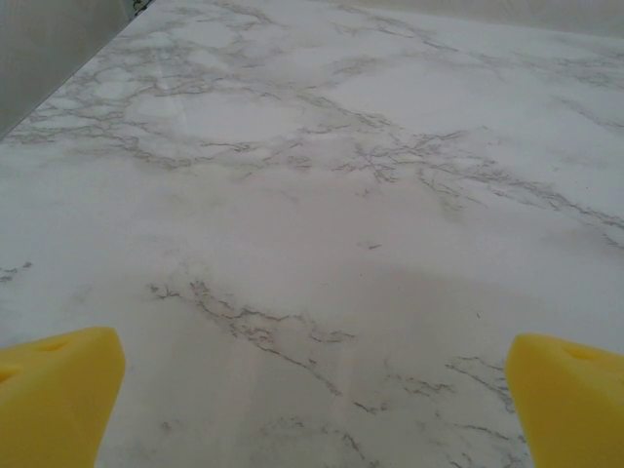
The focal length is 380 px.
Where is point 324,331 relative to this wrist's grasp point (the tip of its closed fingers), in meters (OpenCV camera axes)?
(0.005, 0.014, 0.074)

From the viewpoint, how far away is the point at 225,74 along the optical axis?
0.952ft

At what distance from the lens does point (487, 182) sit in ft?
0.742

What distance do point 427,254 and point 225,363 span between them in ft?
0.363

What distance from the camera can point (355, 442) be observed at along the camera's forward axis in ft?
0.470

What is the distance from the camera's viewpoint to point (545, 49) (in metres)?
0.323

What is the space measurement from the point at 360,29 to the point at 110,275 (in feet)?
0.954

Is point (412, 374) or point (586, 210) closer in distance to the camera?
point (412, 374)

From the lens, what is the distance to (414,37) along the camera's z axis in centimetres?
33.1

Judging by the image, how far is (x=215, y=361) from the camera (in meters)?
0.160

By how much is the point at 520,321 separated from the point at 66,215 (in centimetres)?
23.7

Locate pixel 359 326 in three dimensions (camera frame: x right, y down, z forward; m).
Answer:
(0.022, 0.042, 0.171)

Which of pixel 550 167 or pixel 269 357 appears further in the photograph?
pixel 550 167

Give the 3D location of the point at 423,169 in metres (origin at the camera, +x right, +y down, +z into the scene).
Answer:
(0.069, -0.039, 0.232)

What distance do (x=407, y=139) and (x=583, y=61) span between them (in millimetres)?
193

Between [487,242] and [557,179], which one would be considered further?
[557,179]

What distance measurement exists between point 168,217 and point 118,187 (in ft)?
0.132

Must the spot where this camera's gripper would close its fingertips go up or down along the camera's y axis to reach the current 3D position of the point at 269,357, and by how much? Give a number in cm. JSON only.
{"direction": "down", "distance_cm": 2.3}

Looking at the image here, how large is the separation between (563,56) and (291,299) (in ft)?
1.043

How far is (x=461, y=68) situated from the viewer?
11.86 inches

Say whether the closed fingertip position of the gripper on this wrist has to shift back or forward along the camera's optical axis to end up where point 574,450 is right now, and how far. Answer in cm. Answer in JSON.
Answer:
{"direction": "back", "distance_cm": 2.4}

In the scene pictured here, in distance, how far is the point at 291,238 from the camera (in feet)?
0.654

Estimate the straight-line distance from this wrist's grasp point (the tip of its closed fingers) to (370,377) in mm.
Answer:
74

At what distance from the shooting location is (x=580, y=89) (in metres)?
0.288

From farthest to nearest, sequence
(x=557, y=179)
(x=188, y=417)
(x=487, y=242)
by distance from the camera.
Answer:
(x=557, y=179)
(x=487, y=242)
(x=188, y=417)

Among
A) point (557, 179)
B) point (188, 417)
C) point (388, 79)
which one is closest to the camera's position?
point (188, 417)

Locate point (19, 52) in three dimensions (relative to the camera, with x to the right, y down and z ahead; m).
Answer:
(-0.235, -0.147, 0.305)
